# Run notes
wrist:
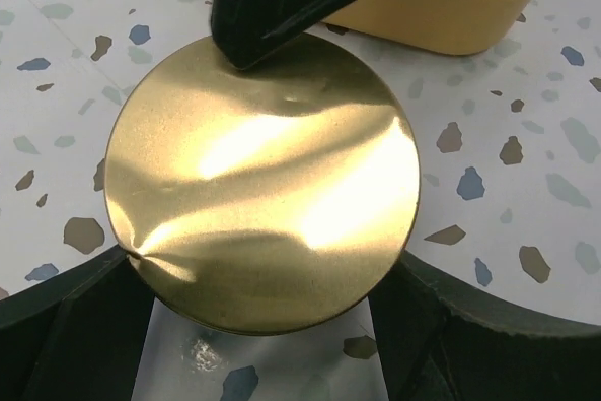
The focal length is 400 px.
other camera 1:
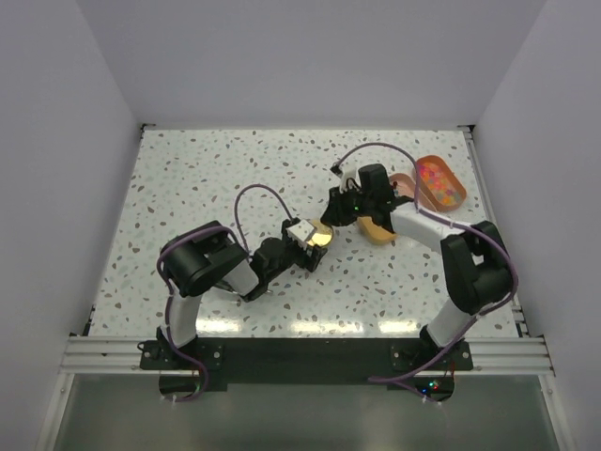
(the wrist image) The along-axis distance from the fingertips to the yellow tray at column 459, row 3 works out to 4.2 inches.
